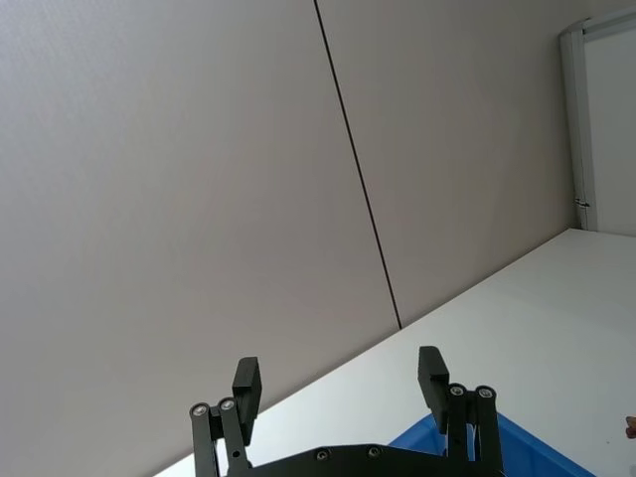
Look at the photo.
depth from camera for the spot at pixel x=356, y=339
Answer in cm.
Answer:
57.0 cm.
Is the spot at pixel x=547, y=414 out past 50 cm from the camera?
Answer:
No.
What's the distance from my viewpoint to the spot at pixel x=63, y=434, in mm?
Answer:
414 mm.
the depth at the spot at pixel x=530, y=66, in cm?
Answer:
63.4 cm.
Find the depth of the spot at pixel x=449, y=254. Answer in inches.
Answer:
24.6 in.
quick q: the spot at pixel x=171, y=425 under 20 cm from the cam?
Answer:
No.
